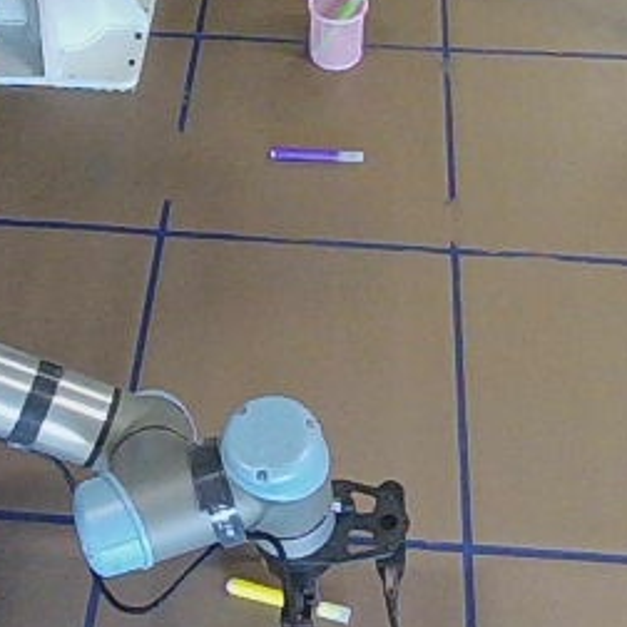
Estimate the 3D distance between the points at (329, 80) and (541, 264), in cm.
44.2
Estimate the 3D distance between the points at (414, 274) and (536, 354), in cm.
18.7
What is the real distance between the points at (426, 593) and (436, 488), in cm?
11.8
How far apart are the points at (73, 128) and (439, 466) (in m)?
0.724
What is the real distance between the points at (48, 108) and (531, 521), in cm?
89.7
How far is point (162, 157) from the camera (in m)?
1.333
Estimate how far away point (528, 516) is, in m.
1.030
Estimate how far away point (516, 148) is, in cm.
134.8
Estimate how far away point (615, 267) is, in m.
1.223
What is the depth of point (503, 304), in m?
1.191
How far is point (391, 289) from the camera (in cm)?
120.0
